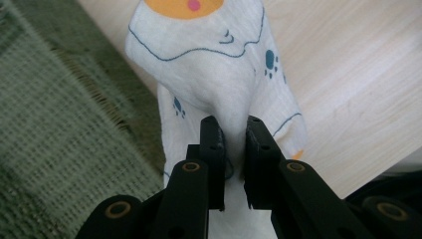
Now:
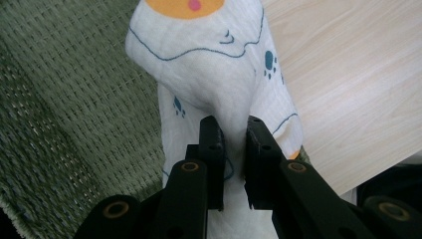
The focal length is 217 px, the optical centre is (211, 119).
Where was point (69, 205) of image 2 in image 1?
out of view
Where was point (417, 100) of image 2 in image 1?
[367, 119]
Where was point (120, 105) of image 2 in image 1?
[72, 164]
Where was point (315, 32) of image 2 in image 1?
hidden
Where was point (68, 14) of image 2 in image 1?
[13, 93]
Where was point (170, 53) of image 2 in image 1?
moved
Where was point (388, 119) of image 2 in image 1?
[338, 143]
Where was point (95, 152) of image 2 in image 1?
[60, 208]
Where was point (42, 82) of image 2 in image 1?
[5, 153]
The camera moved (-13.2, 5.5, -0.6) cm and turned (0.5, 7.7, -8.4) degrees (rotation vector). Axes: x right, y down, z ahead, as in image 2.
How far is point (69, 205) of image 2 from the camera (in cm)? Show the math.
In image 1: out of view, so can't triangulate
Depth by eye: about 25.3 cm
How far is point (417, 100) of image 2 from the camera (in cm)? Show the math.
In image 1: (367, 119)
Lens distortion: small
With the camera's turn undone = (367, 119) rotated by (-0.5, -7.7, 8.4) degrees = (325, 140)
Parallax in x = 325 - 417 = -92 px
Pixels from centre = 325 - 211 = 114 px
Depth = (focal length * move right - pixels from centre * move ahead) / parallax = (217 * (-13.2) - 114 * (-0.6)) / (-92) = (-2864.4 - (-68.4)) / (-92) = -2796 / (-92) = 30.4 cm
